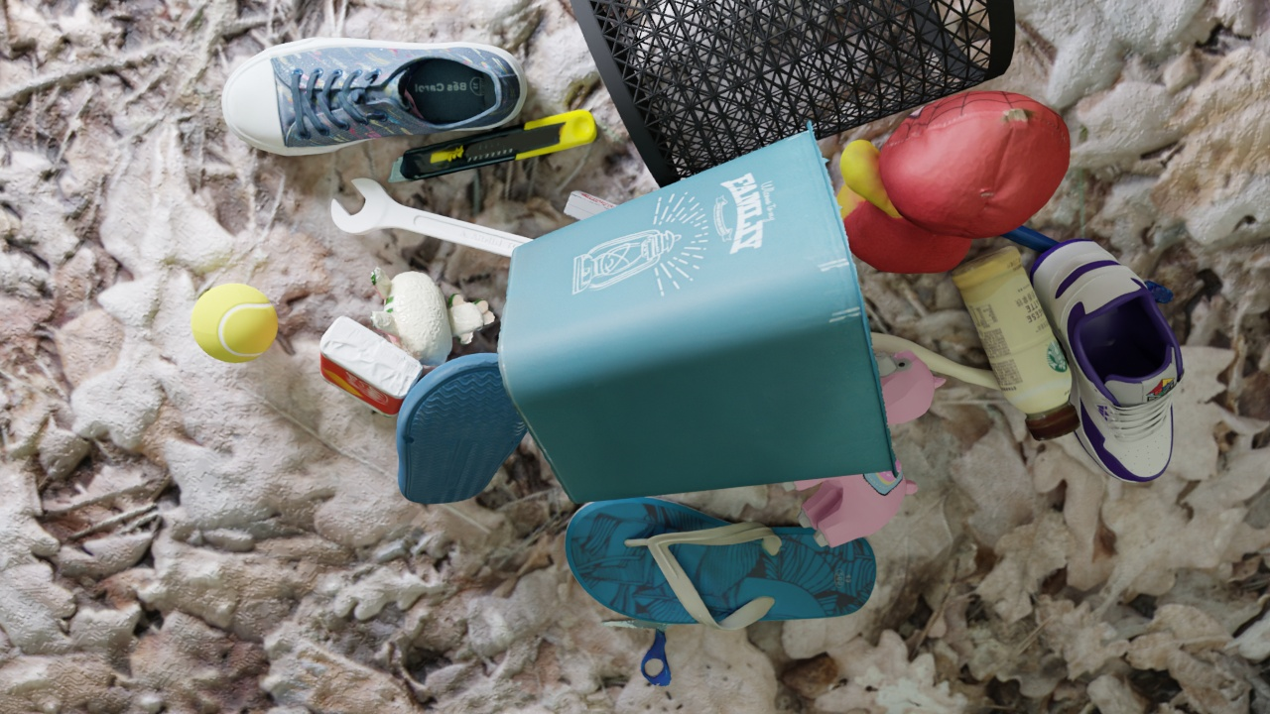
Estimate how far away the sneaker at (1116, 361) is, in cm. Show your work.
Edges: (1084, 239), (1154, 480)
Physical size parallel to the image plane ≈ 21.1 cm
Size in the image = sqrt((1154 - 1084)^2 + (480 - 239)^2) = 251 px
Focal length ≈ 910 px
Depth = focal length * physical size / size in the image = 910 * 21.1 / 251 = 76.5 cm
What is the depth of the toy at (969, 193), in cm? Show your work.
Edges: (845, 232), (1066, 125)
Physical size parallel to the image plane ≈ 18.0 cm
Size in the image = sqrt((1066 - 845)^2 + (232 - 125)^2) = 246 px
Depth = focal length * physical size / size in the image = 910 * 18.0 / 246 = 66.6 cm
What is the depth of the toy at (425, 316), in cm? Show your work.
Edges: (373, 269), (492, 323)
Physical size parallel to the image plane ≈ 10.7 cm
Size in the image = sqrt((492 - 373)^2 + (323 - 269)^2) = 131 px
Depth = focal length * physical size / size in the image = 910 * 10.7 / 131 = 74.3 cm
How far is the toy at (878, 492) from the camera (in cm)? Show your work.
Edges: (929, 369), (818, 543)
Physical size parallel to the image plane ≈ 16.9 cm
Size in the image = sqrt((929 - 818)^2 + (543 - 369)^2) = 206 px
Depth = focal length * physical size / size in the image = 910 * 16.9 / 206 = 74.7 cm
